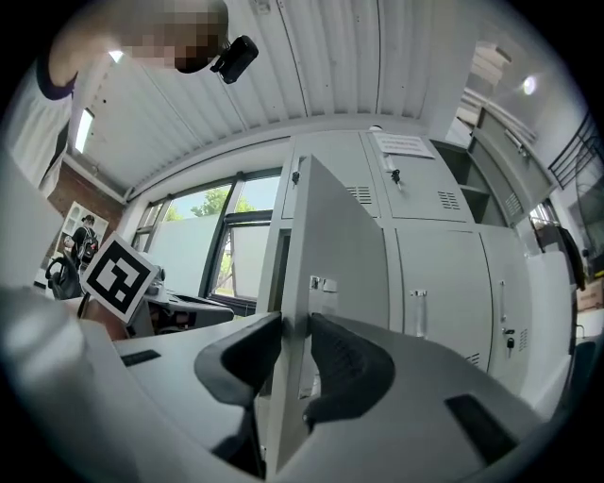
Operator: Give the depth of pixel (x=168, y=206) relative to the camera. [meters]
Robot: Approximately 1.952 m.
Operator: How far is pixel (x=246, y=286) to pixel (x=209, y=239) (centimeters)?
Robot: Around 68.0 cm.
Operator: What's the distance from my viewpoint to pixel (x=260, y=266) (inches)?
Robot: Roughly 52.1 in.
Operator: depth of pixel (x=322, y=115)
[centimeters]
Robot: It's 117.4 cm away.
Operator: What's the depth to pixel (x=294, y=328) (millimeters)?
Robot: The camera is 101 mm from pixel (x=294, y=328).
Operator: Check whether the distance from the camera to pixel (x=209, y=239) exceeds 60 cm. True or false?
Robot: True.
